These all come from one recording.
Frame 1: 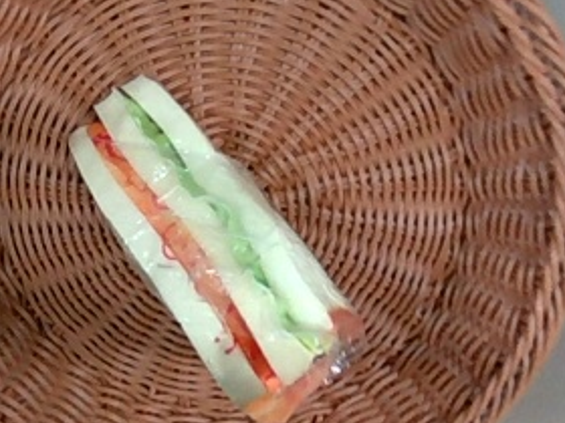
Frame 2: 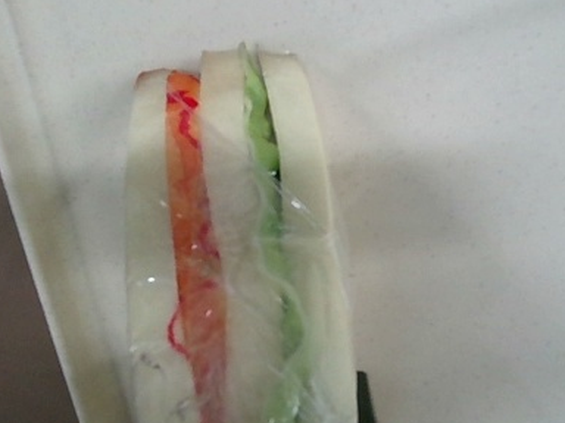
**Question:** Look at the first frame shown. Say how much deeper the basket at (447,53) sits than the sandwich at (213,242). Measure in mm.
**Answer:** 59 millimeters.

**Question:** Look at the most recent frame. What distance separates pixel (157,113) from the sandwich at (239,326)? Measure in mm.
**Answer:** 53 millimeters.

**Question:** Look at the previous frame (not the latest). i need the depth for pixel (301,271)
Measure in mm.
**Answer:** 271 millimeters.

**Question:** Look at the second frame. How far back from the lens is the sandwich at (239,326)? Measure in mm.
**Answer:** 111 millimeters.

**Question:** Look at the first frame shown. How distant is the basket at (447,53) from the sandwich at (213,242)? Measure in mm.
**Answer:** 134 millimeters.

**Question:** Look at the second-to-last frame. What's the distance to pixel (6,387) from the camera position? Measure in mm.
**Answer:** 345 millimeters.

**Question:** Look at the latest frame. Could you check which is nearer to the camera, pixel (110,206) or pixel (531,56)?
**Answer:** Pixel (531,56).

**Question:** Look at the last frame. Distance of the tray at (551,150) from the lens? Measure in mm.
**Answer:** 154 millimeters.

